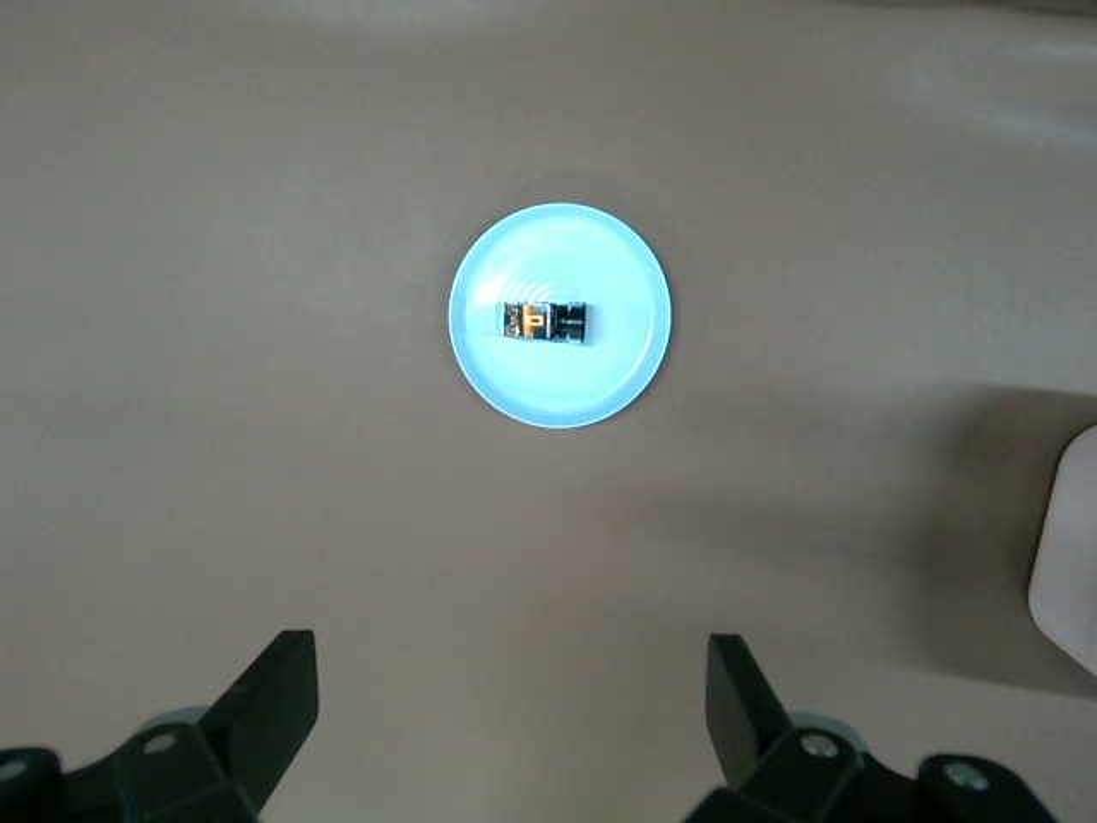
the blue plate - width ... 19 cm
